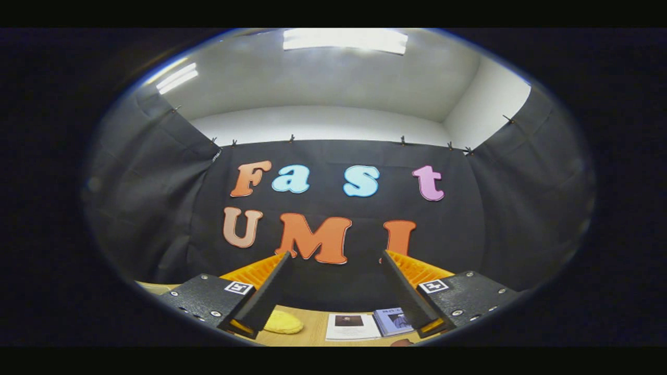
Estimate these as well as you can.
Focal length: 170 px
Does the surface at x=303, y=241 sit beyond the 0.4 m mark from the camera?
Yes.
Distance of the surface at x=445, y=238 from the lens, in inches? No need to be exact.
Around 19 in.
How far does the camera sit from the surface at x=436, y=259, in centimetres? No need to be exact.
Around 47 cm.
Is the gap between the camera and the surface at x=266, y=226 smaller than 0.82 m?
Yes.
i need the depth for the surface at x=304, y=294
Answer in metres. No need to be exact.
Around 0.52 m.
